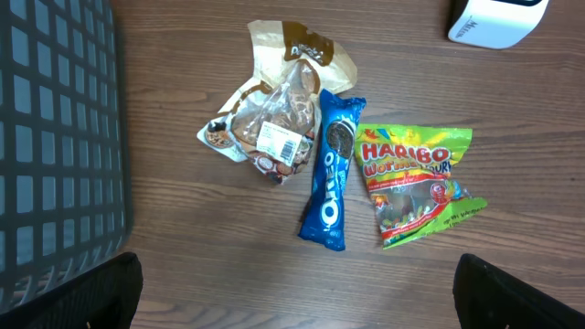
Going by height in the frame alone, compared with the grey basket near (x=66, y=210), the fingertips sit lower.
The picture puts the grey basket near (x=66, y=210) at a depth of 252 mm.
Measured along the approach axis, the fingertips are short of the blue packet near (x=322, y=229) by 215 mm.
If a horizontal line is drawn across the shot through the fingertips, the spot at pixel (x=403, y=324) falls below it.
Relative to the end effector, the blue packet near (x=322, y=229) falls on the right.
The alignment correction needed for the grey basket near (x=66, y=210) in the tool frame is 195 mm left and 74 mm down.
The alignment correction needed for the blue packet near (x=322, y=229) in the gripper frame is 34 mm right and 153 mm down.
